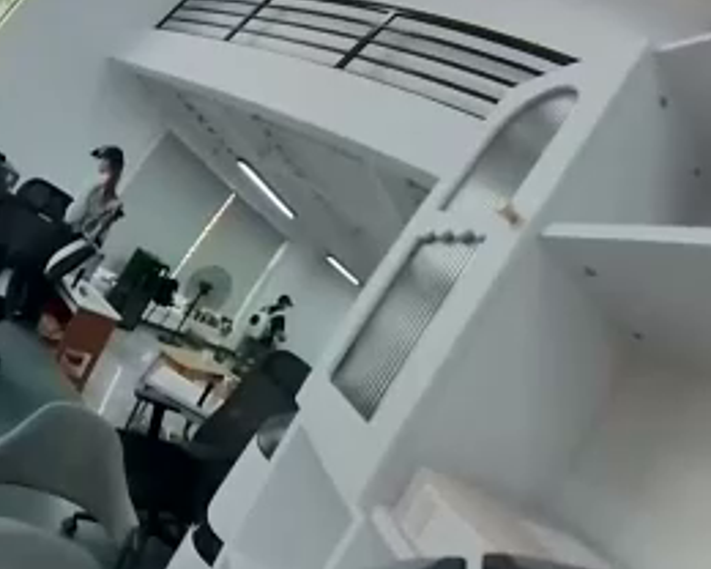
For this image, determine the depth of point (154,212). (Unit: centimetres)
573.2 cm
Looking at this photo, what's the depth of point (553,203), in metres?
0.384 m
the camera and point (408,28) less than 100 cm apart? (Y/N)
N
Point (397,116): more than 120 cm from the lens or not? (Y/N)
Y
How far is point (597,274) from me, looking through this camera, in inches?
14.2 in
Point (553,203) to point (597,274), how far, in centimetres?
8.6 cm
